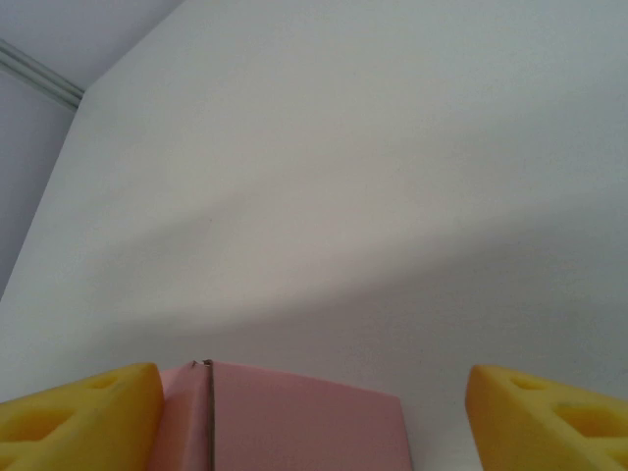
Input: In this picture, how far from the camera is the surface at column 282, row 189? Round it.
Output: The depth of the surface at column 282, row 189 is 26 cm.
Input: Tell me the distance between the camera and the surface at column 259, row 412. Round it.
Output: The camera is separated from the surface at column 259, row 412 by 10 cm.
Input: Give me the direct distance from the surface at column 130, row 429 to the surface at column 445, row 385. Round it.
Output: The actual distance between the surface at column 130, row 429 and the surface at column 445, row 385 is close to 12 cm.
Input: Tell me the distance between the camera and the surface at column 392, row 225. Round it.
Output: Measured from the camera, the surface at column 392, row 225 is 19 cm away.
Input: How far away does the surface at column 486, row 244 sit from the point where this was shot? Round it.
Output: Measured from the camera, the surface at column 486, row 244 is 16 cm away.
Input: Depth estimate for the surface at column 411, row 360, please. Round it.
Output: From the look of it, the surface at column 411, row 360 is 16 cm from the camera.
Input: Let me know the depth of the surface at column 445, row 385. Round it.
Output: In this image, the depth of the surface at column 445, row 385 is roughly 15 cm.
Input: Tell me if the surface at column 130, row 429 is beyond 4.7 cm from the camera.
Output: Yes.
